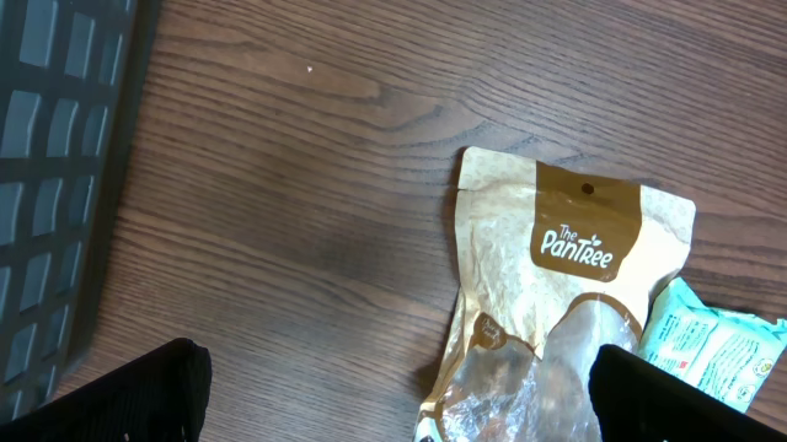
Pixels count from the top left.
Q: gripper to the teal packet: go left or go right?
A. right
B. left
A: A
Q: By how much, and which way, is the brown snack pouch off to the side of the gripper?
A. left by 10 centimeters
B. right by 10 centimeters
A: B
Q: Along the line the hand is pointing, how far ahead of the fingertips does the teal packet lie?
A. 11 centimeters
B. 24 centimeters
C. 3 centimeters
D. 5 centimeters
A: A
Q: Compute the depth of the brown snack pouch in camera coordinates.
A. 48 centimeters
B. 23 centimeters
C. 101 centimeters
A: B
